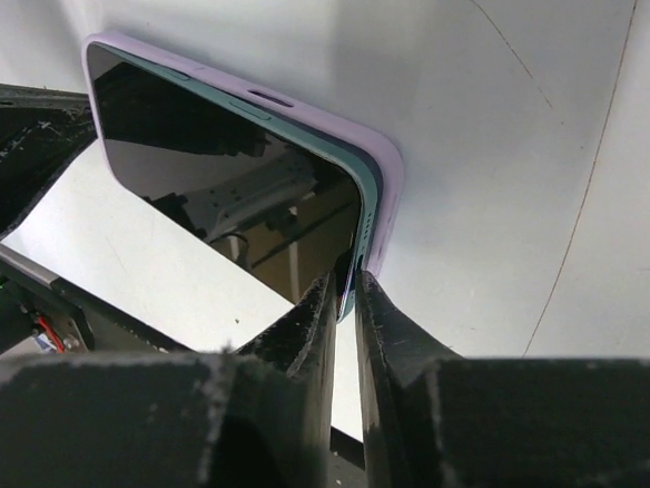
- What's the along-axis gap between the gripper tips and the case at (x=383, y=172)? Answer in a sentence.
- Moving straight along its axis, the tool tip reaches the level of the case at (x=383, y=172) after 2.3 cm.
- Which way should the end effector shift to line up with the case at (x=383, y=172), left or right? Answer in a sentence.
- Relative to my fingers, the case at (x=383, y=172) is on my right.
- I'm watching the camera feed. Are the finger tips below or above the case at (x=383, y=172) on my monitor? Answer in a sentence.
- The finger tips appear below the case at (x=383, y=172) in the photo.
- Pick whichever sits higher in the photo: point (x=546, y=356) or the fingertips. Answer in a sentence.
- The fingertips are higher in the photo.
